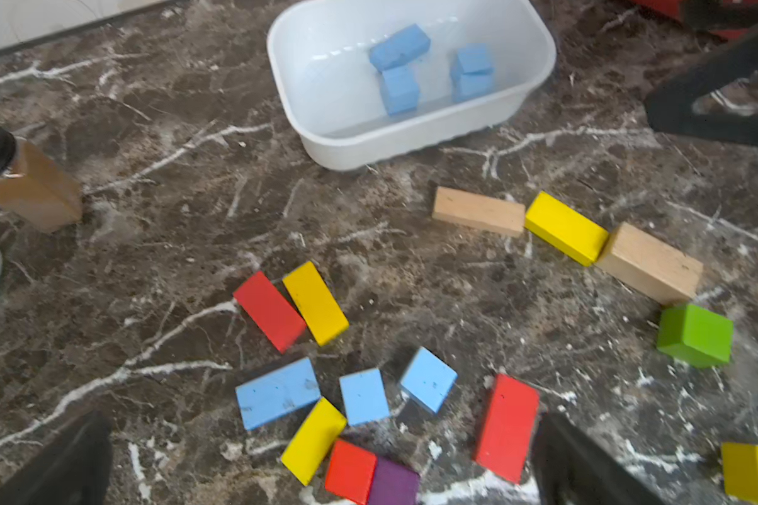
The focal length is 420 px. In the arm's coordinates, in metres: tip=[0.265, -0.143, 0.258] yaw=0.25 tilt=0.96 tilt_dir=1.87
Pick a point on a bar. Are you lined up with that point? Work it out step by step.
Bar: at (276, 393)
Going straight down, the gripper lands at: (343, 439)
Gap right in the picture: about -0.050 m
Gap up in the picture: about 0.028 m
Picture right, in the arm's axes = (cos(yaw), sin(yaw)) = (cos(0.25), sin(0.25)) = (0.969, 0.247)
Picture up, in the arm's axes = (-sin(yaw), cos(yaw)) = (-0.247, 0.969)
Move = gap right * picture right + gap up * picture up = -0.050 * (0.969, 0.247) + 0.028 * (-0.247, 0.969) = (-0.055, 0.015) m
New position = tip + move = (0.265, -0.143) + (-0.055, 0.015) = (0.210, -0.128) m
Distance to move = sqrt((-0.055)^2 + 0.015^2) = 0.057 m
Lined up (within 0.02 m)? 0.057 >= 0.02, so no
